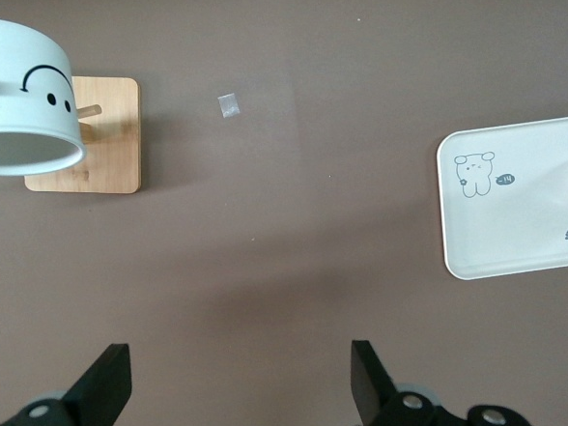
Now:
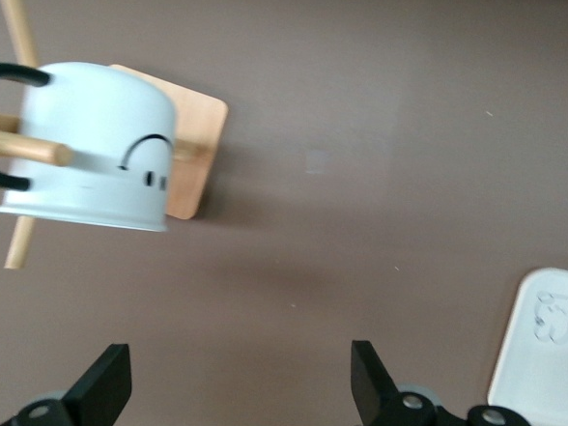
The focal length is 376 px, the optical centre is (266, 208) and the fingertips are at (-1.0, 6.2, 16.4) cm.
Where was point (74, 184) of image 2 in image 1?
out of view
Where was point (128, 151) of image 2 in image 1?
[25, 77]
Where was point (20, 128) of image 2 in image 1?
out of view
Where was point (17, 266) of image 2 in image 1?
out of view
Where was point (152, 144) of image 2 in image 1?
[45, 72]
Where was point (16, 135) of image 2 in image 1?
out of view
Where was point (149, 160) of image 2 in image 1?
[47, 84]
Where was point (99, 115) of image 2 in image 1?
out of view
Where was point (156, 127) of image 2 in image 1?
[44, 59]
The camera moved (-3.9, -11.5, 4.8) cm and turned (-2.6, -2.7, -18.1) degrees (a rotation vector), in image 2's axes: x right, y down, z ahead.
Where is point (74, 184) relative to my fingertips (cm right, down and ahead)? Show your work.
Same point in image 1: out of view, so can't triangulate
Depth by eye ≈ 19.4 cm
Right of the camera = (x - centre x) · depth / focal length = (74 - 266) · 19.4 / 376 = -9.9 cm
Down from the camera = (y - centre y) · depth / focal length = (184 - 208) · 19.4 / 376 = -1.2 cm
From the fingertips = (right, down, depth) - fingertips = (-9.9, -1.2, 19.4) - (-1.0, 6.2, 16.4) = (-8.9, -7.4, 3.0) cm
Is that point where the fingertips would close? no
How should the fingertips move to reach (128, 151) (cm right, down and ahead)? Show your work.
Same point in image 1: (25, 77)
Lens distortion: small
Without the rotation = (25, 77) rotated by (2.6, 2.7, 18.1) degrees = (99, -4)
Disparity in y = -4 - 151 = -155 px
Pixels from centre = -4 - 208 = -212 px
Depth = (focal length · move down - pixels from centre · move ahead) / disparity = (376 · (-11.5) - (-212) · 4.8) / (-155) = (-4324 - (-1017.6)) / (-155) = -3306.4 / (-155) = 21.3 cm
Right of the camera = (x - centre x) · depth / focal length = (128 - 266) · 21.3 / 376 = -7.8 cm
Down from the camera = (y - centre y) · depth / focal length = (151 - 208) · 21.3 / 376 = -3.2 cm
From the fingertips = (right, down, depth) - fingertips = (-7.8, -3.2, 21.3) - (-1.0, 6.2, 16.4) = (-6.8, -9.4, 4.9) cm
Is that point where the fingertips would close? no
